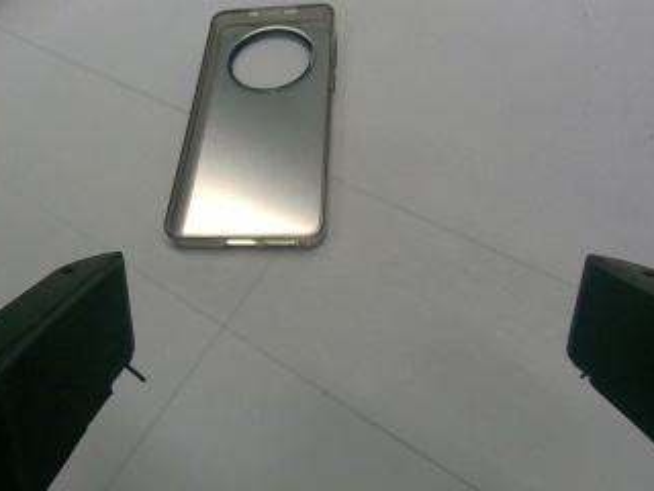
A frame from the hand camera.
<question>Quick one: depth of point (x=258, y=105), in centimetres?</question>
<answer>roughly 26.0 centimetres</answer>
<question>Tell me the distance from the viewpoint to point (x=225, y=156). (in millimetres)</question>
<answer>roughly 244 millimetres</answer>
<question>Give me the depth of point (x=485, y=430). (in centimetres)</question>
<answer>roughly 17.3 centimetres</answer>
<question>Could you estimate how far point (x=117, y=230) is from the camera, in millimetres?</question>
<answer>roughly 227 millimetres</answer>
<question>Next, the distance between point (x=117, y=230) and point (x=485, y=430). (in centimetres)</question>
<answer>roughly 19.6 centimetres</answer>
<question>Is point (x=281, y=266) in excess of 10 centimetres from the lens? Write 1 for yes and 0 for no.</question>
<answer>1</answer>
